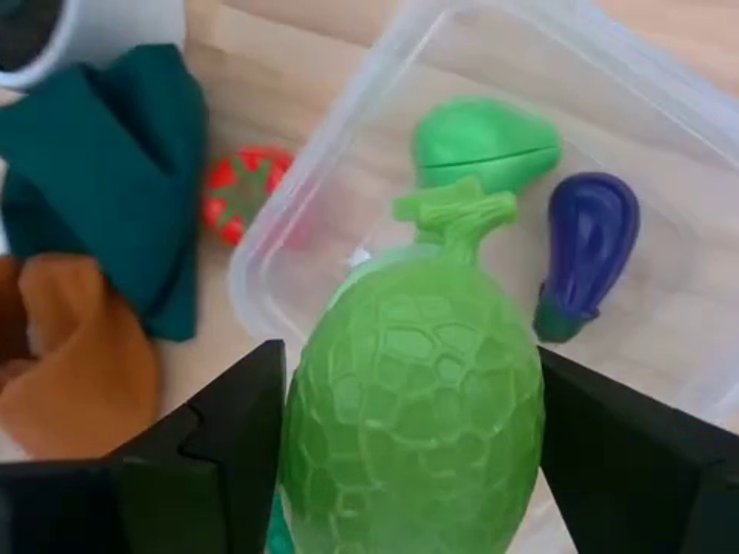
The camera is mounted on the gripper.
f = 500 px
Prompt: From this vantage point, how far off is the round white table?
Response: not in frame

Prompt: Find the depth of the purple eggplant.
Response: 20.4 centimeters

